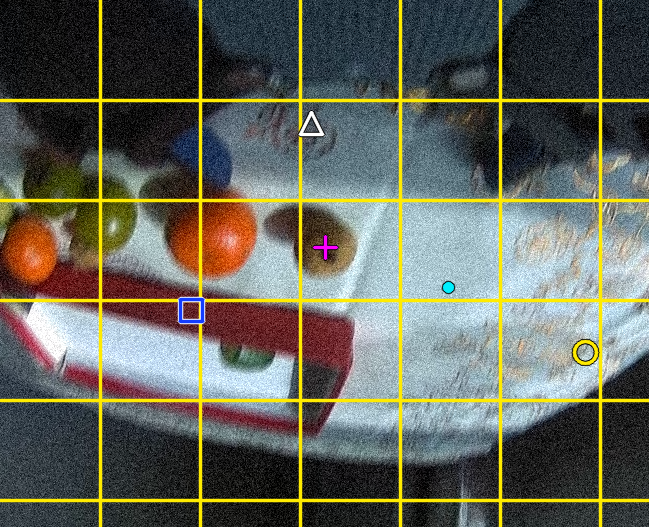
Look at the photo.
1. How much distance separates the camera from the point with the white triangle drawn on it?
Estimated at 14.0 centimetres.
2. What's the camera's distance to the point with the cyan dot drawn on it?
I'd say 21.3 centimetres.
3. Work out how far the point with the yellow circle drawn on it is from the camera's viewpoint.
Looks like 25.5 centimetres.
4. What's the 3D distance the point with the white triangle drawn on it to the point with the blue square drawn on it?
Just about 14.6 centimetres.
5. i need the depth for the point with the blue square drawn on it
The point with the blue square drawn on it sits about 23.0 centimetres away.
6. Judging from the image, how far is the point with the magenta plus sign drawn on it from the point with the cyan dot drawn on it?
Around 8.6 centimetres, point to point.
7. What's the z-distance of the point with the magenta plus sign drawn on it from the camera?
It's about 16.9 centimetres away.
